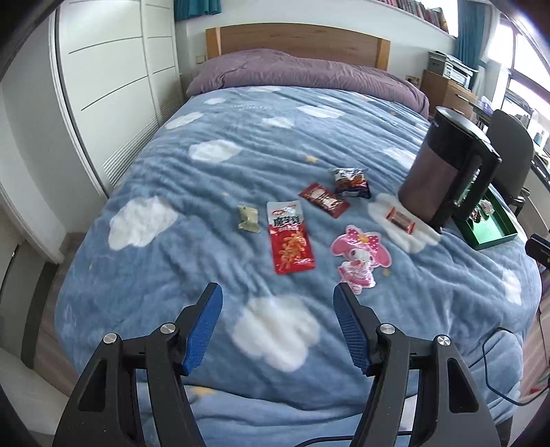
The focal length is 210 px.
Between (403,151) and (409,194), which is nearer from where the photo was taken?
(409,194)

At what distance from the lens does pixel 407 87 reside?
0.992 m

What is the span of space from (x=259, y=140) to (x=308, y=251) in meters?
0.371

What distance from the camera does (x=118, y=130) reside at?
0.754 metres

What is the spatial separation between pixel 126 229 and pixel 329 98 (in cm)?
100.2

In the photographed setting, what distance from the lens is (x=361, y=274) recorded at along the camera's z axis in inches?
11.95

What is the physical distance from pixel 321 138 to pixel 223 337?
0.548 m

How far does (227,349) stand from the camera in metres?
0.235

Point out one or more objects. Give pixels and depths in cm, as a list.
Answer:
- small red-ended bar (400,220): 36.4 cm
- dark red sachet (324,200): 39.2 cm
- blue-and-white bag (351,181): 38.8 cm
- dark kettle (442,168): 28.3 cm
- small pale green sweet (248,220): 34.8 cm
- tall red packet (290,237): 34.7 cm

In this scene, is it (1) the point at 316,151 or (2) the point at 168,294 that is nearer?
(2) the point at 168,294

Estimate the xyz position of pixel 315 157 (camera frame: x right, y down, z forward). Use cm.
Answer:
(9.4, -17.8, 48.4)

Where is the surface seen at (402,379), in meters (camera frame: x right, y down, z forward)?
(0.041, 0.048, 0.047)

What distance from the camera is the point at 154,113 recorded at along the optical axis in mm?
1054

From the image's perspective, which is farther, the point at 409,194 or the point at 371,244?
the point at 409,194

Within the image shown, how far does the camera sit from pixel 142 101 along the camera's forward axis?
0.894m

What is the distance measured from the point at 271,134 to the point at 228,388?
60.1cm

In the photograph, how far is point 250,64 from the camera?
40.06 inches

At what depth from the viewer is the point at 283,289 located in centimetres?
29.9
